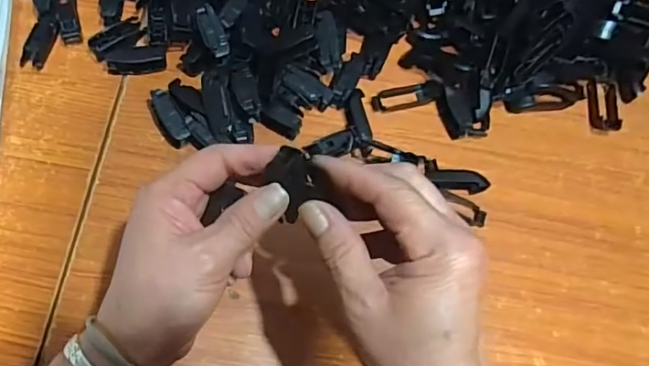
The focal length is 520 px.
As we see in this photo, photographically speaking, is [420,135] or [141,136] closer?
[141,136]

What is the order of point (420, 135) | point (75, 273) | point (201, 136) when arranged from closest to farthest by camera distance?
point (75, 273) → point (201, 136) → point (420, 135)

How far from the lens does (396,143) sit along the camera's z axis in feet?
1.446

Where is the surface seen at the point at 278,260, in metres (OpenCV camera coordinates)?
(-0.035, 0.057, 0.382)

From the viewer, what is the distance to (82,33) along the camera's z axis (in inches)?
16.38

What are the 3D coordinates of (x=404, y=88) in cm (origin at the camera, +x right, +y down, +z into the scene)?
(6.2, -7.8, 45.7)

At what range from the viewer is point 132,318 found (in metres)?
0.241

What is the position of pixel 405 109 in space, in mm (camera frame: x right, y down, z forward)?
(63, -61, 456)

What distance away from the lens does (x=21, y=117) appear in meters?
0.380

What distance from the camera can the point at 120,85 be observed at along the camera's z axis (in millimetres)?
408

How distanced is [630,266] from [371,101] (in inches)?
8.89

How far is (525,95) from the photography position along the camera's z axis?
18.49 inches

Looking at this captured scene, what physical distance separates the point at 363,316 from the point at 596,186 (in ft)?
0.957

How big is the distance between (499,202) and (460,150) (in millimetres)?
50

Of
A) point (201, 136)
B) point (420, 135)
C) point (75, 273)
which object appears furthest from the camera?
point (420, 135)

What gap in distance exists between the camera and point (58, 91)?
39.6 cm

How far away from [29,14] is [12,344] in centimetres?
28.5

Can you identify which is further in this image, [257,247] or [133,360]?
[257,247]

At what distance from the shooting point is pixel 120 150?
387 mm

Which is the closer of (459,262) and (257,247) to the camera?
(459,262)

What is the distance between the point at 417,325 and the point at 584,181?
27.8cm

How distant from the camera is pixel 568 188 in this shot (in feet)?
1.494

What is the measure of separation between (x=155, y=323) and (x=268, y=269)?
14.1cm
